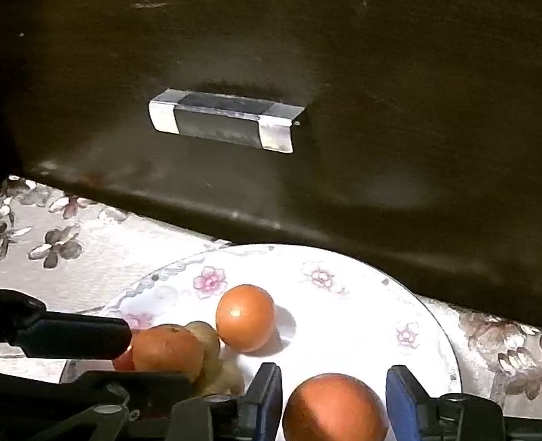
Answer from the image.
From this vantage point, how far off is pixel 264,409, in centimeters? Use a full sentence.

Pixel 264,409 lies at roughly 10.3 centimeters from the camera.

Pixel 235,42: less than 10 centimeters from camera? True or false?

false

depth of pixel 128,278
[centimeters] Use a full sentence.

The distance between the lens and pixel 128,278 is 30.5 centimeters.

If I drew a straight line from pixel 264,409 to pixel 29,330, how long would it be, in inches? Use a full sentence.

Taking depth into account, pixel 264,409 and pixel 29,330 are 4.1 inches apart.

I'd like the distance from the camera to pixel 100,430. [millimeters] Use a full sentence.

The camera is separated from pixel 100,430 by 79 millimeters.

